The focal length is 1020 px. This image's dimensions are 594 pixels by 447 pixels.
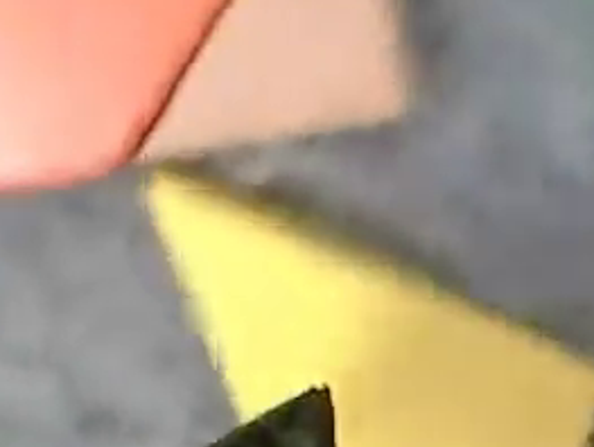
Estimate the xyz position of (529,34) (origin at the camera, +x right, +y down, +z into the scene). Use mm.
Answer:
(27, -22, 120)

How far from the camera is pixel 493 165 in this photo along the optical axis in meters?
0.127

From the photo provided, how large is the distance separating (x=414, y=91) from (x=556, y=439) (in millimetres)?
51

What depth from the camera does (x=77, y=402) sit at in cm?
14.5

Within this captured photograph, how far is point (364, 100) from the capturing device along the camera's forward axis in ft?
0.382

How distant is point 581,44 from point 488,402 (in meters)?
0.048

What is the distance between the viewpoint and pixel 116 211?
0.133m

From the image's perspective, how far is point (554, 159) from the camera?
12.5cm

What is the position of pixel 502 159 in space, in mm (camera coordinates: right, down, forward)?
(26, -8, 126)

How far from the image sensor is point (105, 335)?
141 mm

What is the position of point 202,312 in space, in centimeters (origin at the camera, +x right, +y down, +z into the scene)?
(-1.2, 1.2, 13.5)

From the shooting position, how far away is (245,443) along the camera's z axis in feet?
0.370

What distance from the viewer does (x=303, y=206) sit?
13.1cm

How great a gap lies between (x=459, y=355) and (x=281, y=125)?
0.129 ft

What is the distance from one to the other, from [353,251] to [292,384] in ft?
0.066

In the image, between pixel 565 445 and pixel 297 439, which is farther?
pixel 565 445

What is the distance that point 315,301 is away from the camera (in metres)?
0.131

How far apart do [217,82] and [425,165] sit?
0.028 metres
